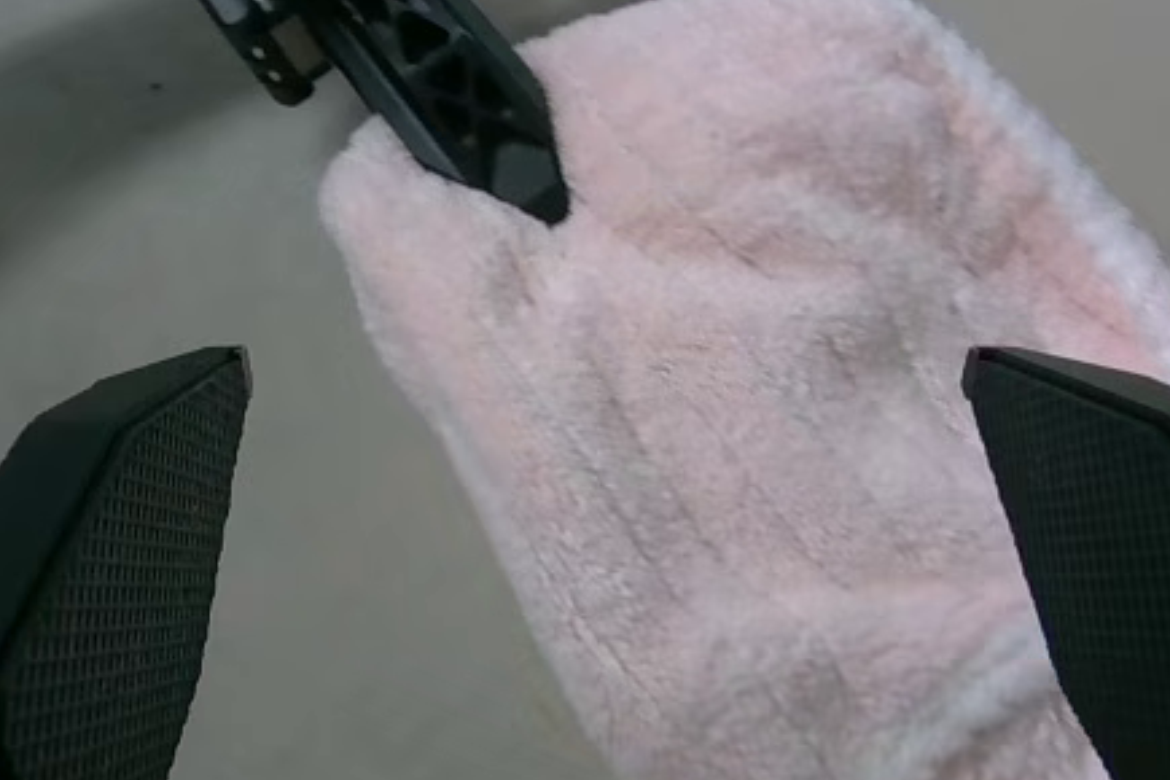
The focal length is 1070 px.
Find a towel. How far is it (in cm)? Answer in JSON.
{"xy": [781, 434], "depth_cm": 17.9}
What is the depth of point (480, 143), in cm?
20.7
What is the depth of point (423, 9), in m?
0.209
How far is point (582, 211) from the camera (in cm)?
20.7
